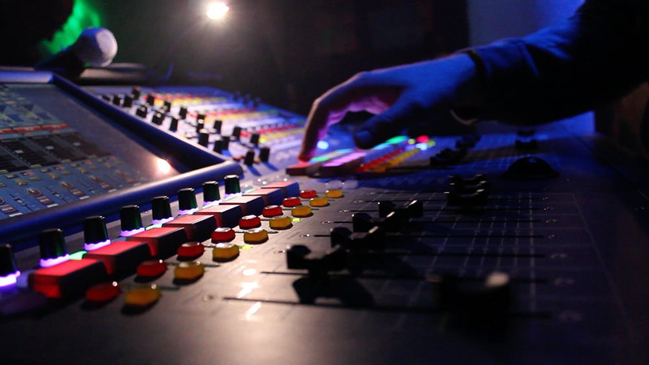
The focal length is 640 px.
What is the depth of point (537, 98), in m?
0.742
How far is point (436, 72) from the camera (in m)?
0.694
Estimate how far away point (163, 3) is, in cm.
98.2
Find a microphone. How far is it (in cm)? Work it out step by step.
Pixel: (83, 53)
Edge pixels: (36, 69), (115, 40)
Size in the image = √((115 - 36)² + (69 - 40)²) = 84 px
Real size ≈ 10.0 cm
Distance from the camera = focal length · real size / size in the image = 640 · 10.0 / 84 = 76.2 cm
